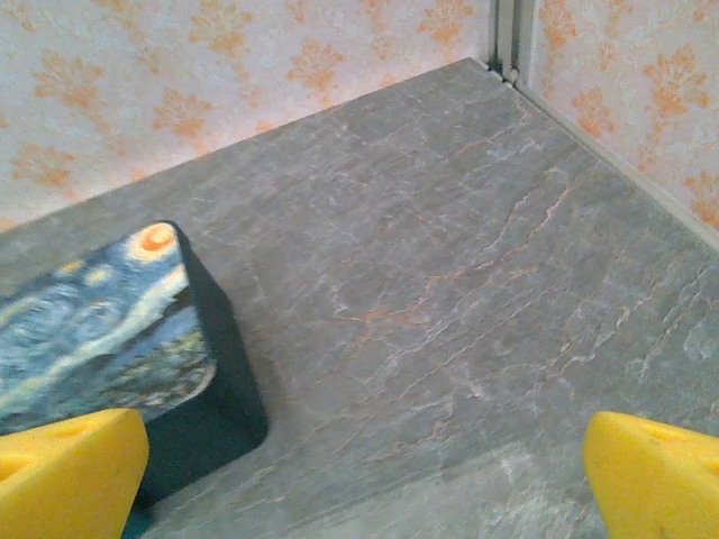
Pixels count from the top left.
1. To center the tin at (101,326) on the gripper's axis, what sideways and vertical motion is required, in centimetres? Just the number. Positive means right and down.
[-13, 5]
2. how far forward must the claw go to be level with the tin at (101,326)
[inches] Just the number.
5
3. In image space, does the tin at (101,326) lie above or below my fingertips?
above
